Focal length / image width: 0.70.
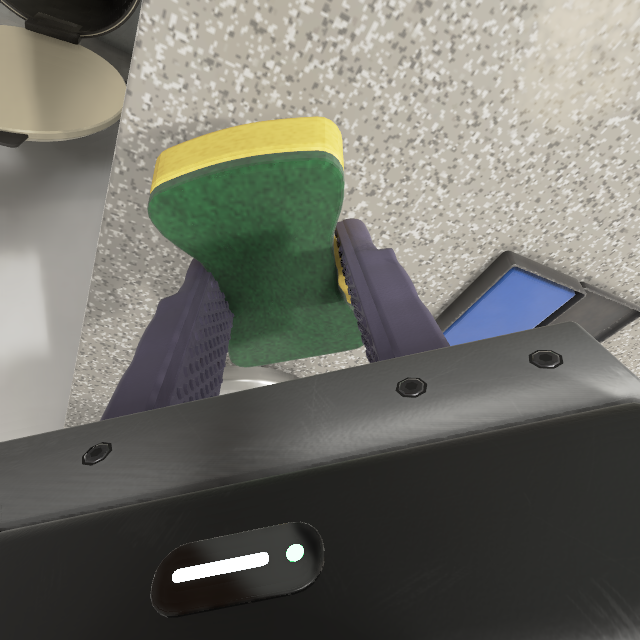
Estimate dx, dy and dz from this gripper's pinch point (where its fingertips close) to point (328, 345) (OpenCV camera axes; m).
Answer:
(0.018, 0.034, 0.016)

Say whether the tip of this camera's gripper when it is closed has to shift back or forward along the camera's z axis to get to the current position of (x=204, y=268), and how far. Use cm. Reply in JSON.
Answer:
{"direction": "back", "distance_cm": 2.1}

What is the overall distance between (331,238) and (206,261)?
43 millimetres

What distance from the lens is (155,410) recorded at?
0.256 ft

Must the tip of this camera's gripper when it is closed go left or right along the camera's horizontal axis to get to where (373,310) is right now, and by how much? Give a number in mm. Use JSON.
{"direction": "right", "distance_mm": 28}

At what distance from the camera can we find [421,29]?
0.652 ft

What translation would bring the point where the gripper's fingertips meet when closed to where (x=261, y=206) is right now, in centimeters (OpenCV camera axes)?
(-0.4, -1.3, -4.1)

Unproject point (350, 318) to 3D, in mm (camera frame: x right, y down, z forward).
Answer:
(12, -1, 184)

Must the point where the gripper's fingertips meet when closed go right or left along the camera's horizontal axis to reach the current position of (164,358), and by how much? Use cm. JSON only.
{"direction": "left", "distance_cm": 2.4}

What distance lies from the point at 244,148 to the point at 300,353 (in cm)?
9.4

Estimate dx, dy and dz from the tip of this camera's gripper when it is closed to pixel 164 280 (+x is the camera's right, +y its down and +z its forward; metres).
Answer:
(-0.088, -0.003, 0.115)

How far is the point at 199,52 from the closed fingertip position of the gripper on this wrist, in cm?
10.3

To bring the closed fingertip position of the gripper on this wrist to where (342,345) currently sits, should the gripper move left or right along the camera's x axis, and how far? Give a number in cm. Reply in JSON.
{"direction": "right", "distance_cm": 2.5}

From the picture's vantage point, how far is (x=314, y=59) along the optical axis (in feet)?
0.671

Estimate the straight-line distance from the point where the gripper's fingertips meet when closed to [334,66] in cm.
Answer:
9.8

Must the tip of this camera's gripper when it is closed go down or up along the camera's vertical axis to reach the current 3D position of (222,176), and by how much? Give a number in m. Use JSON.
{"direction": "up", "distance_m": 0.019}

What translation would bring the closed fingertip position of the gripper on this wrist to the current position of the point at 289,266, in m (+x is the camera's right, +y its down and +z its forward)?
(0.004, 0.004, -0.022)

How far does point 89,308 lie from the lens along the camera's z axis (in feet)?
1.026

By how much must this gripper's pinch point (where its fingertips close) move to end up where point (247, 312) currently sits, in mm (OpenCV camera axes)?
(-14, 20, -6)

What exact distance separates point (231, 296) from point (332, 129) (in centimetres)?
6.8
